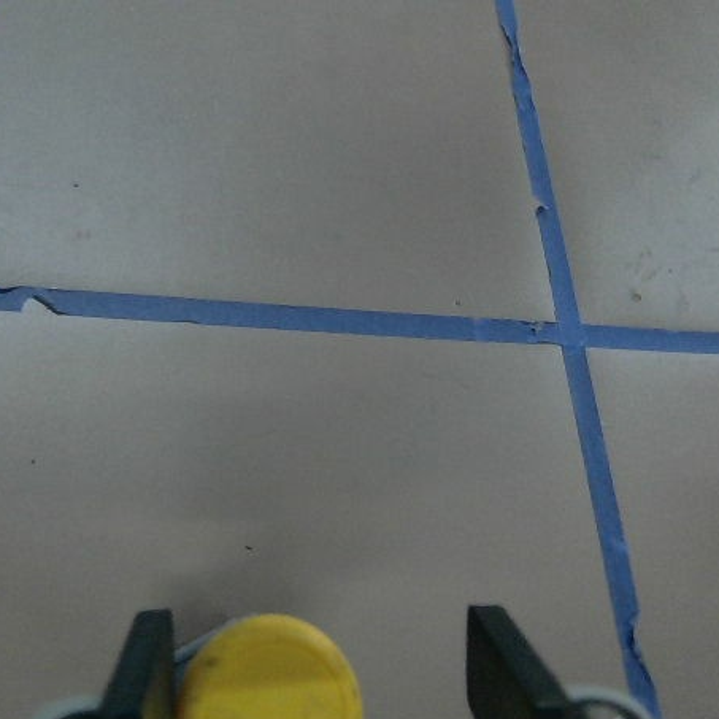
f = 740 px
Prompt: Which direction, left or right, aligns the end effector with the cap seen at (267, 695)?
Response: Left

